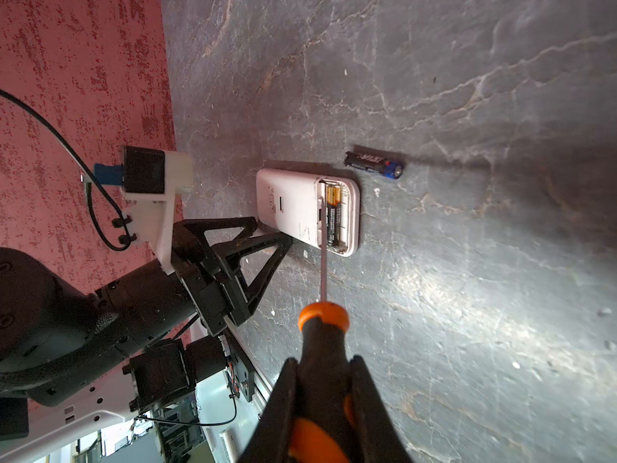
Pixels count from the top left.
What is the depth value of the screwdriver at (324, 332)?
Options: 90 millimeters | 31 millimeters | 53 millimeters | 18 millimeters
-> 90 millimeters
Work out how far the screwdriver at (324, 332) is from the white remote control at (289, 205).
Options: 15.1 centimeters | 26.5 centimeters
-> 15.1 centimeters
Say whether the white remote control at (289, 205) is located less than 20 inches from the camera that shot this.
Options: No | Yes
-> Yes
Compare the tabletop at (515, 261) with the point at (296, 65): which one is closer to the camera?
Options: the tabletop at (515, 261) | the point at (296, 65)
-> the tabletop at (515, 261)
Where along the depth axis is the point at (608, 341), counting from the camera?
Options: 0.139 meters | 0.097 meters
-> 0.097 meters
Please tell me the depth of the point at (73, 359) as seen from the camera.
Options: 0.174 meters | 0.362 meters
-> 0.174 meters
